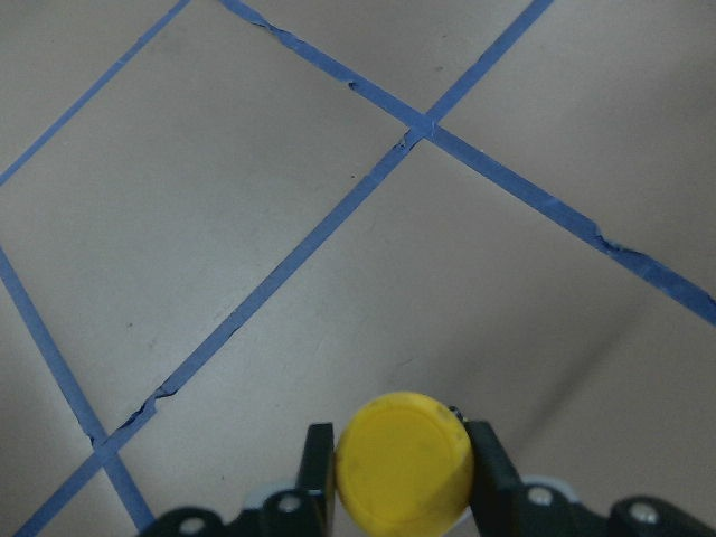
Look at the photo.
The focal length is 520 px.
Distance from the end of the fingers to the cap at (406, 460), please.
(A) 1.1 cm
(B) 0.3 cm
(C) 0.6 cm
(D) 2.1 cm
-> (D) 2.1 cm
